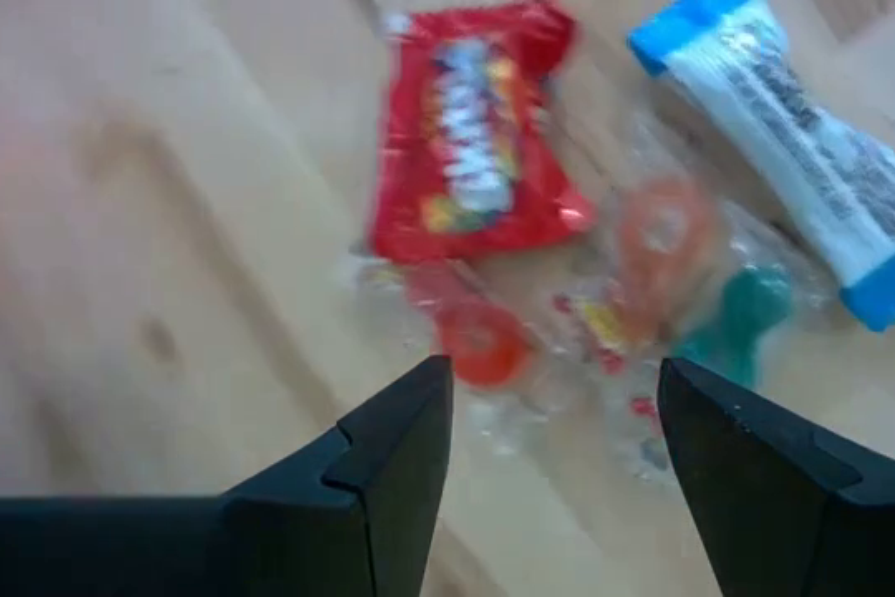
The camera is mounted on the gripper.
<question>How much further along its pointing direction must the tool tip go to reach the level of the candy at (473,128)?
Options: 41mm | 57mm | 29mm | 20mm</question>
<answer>57mm</answer>
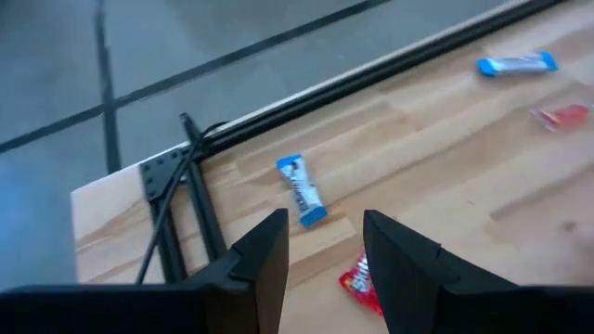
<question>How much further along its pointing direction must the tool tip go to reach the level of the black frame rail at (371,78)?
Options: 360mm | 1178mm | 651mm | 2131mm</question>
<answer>360mm</answer>
